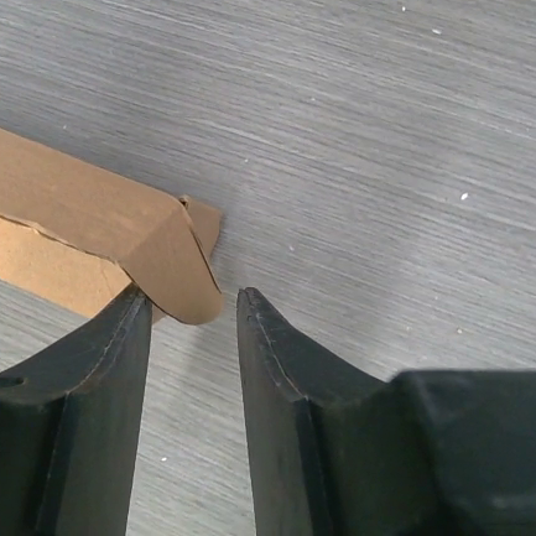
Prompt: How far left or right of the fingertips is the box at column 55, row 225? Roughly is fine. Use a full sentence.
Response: The lateral shift required before the jaws line up with the box at column 55, row 225 is 4 centimeters to the left.

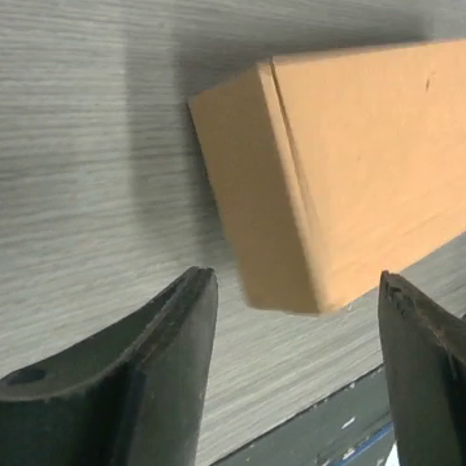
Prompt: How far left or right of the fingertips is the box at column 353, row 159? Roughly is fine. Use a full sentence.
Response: The lateral shift required before the jaws line up with the box at column 353, row 159 is 2 centimeters to the right.

